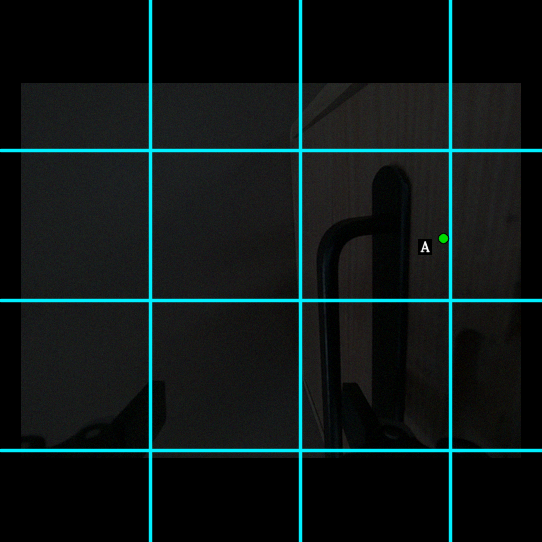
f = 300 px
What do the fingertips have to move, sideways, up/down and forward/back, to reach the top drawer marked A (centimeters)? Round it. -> 7 to the right; 7 up; 4 back
